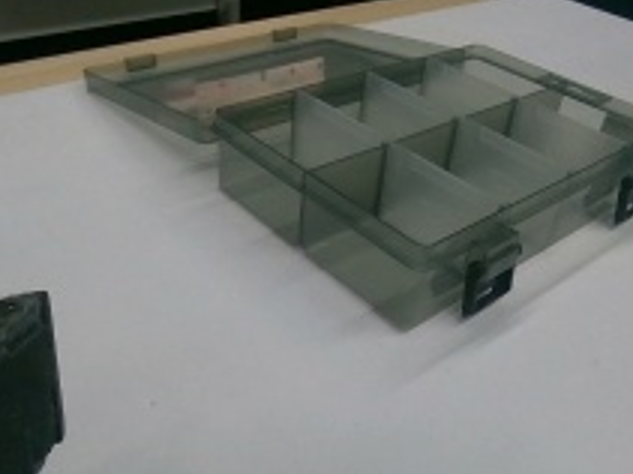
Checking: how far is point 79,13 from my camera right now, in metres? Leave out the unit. 1.941
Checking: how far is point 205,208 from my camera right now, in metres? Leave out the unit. 0.312
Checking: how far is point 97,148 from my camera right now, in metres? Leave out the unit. 0.347
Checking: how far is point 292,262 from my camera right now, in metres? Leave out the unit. 0.284
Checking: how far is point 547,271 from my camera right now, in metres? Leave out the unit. 0.294
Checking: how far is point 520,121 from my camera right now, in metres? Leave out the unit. 0.344
